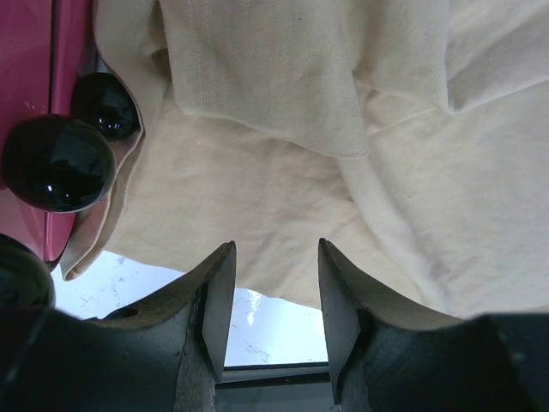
I need to know if the spot at pixel [123, 300] is closer than 14 centimetres to the camera. Reply YES or NO. NO
Give an estimate of the distance between the spot at pixel [174, 172] and the spot at pixel [123, 300]. 12.4 centimetres
So how far is the spot at pixel [171, 226] from the spot at pixel [27, 59]? 14.6 centimetres
From the camera, how far is the spot at pixel [183, 245]? 24.9 centimetres
Of the spot at pixel [171, 226] and the spot at pixel [27, 59], which one is farther from the camera? The spot at pixel [171, 226]
